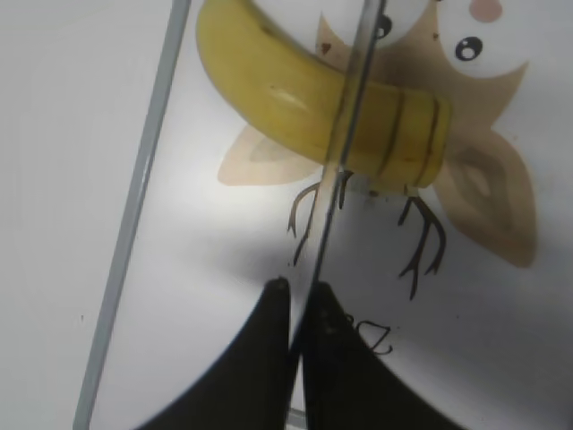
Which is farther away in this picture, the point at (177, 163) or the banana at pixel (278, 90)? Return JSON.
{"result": "point at (177, 163)"}
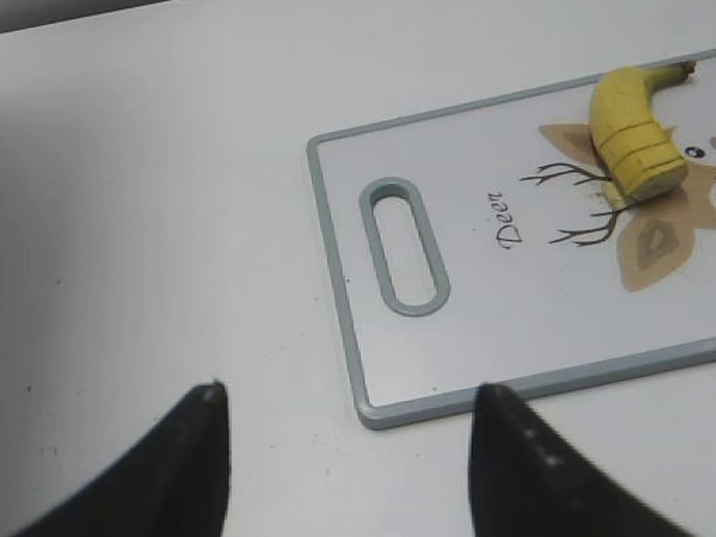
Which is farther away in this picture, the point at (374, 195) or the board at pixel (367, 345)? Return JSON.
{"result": "point at (374, 195)"}
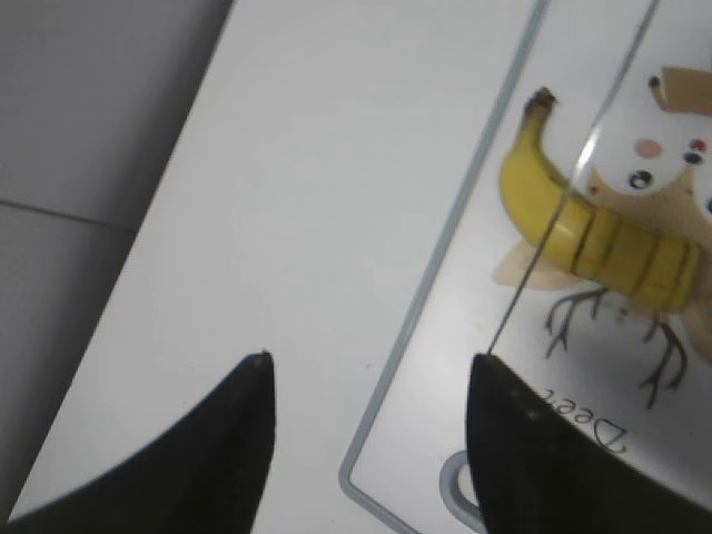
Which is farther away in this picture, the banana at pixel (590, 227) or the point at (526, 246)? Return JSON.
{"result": "point at (526, 246)"}
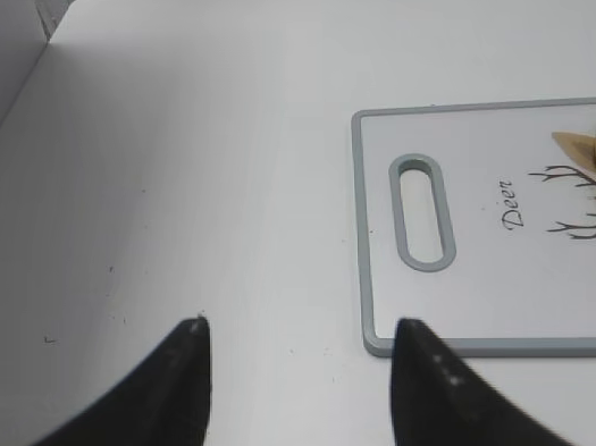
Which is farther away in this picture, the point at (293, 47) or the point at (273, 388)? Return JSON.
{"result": "point at (293, 47)"}
